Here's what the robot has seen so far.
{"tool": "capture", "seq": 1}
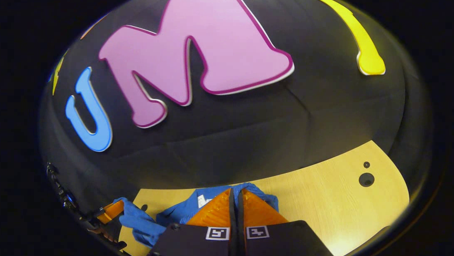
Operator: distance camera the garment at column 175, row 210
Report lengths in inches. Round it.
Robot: 14
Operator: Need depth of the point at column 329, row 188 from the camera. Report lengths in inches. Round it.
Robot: 9
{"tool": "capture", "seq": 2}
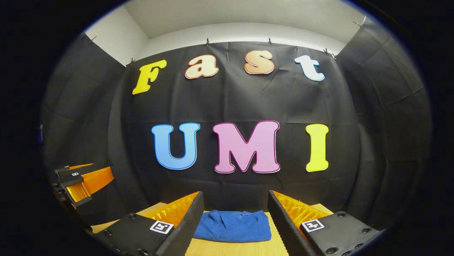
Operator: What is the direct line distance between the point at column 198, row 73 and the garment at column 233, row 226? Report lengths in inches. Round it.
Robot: 41
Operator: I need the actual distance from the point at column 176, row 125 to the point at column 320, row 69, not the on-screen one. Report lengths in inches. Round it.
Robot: 44
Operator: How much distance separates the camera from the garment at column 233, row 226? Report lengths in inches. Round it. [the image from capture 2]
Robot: 19
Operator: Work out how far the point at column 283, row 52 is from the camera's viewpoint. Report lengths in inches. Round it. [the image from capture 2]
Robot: 31
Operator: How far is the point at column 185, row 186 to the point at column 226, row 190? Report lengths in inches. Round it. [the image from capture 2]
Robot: 10
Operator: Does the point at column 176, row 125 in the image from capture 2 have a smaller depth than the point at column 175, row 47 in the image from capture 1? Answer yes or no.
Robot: No
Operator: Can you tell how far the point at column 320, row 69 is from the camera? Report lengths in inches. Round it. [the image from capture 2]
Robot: 28
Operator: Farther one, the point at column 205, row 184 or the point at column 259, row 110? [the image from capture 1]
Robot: point at column 205, row 184
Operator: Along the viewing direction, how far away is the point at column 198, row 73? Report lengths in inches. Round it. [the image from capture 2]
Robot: 31
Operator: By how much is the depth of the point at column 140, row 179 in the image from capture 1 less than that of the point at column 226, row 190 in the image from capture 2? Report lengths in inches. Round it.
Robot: 9
